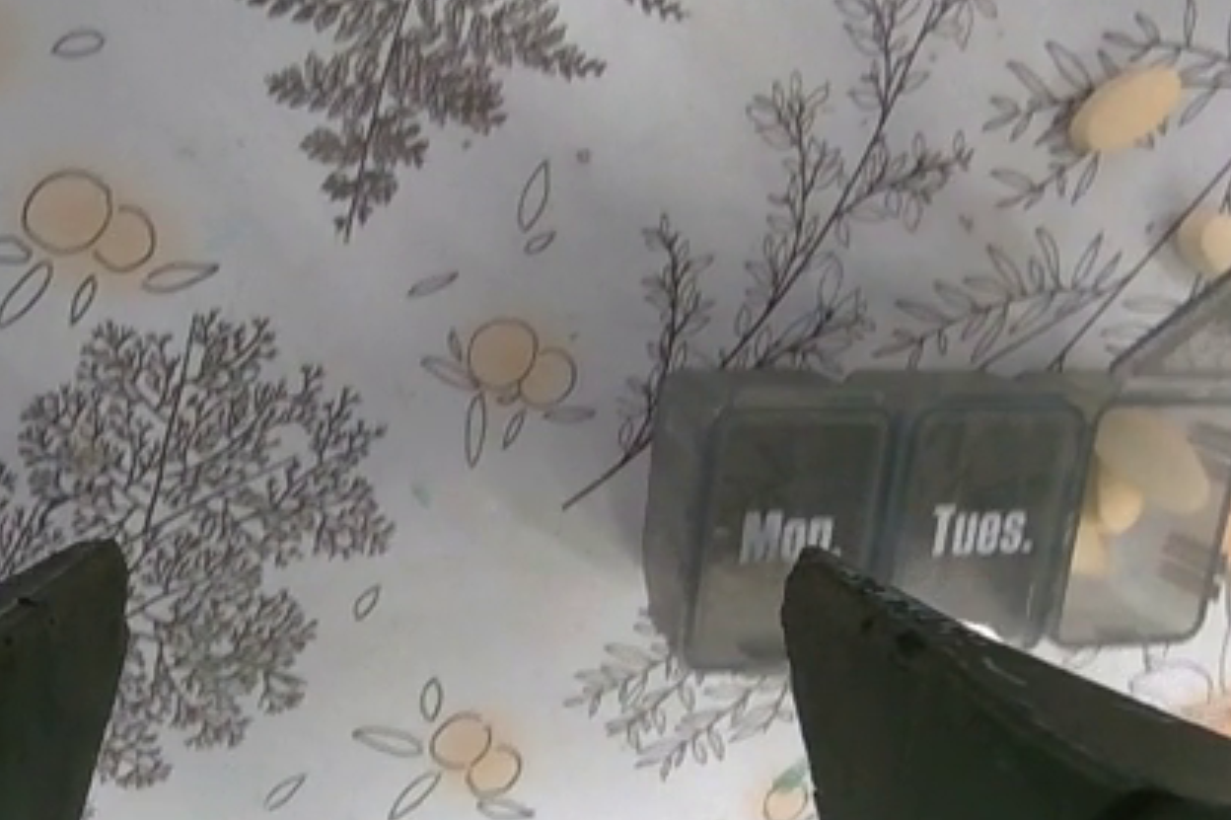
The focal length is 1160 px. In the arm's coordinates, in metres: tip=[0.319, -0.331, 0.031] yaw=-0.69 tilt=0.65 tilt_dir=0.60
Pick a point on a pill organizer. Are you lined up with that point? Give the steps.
Pill organizer: at (1040, 504)
Spot straight below the gripper: (423, 522)
Gap right in the image ≈ 0.082 m
Gap up in the image ≈ 0.006 m
Image right, in the arm's axes = (cos(yaw), sin(yaw)) = (cos(-0.69), sin(-0.69)) = (0.771, -0.637)
Image up, in the arm's axes = (-sin(yaw), cos(yaw)) = (0.637, 0.771)
Move = gap right * image right + gap up * image up = 0.082 * (0.771, -0.637) + 0.006 * (0.637, 0.771) = (0.067, -0.048) m
Goal = tip + move = (0.319, -0.331) + (0.067, -0.048) = (0.386, -0.379) m
Distance to move = sqrt(0.067^2 + (-0.048)^2) = 0.082 m
Lined up (within 0.02 m)? 0.082 >= 0.02, so no
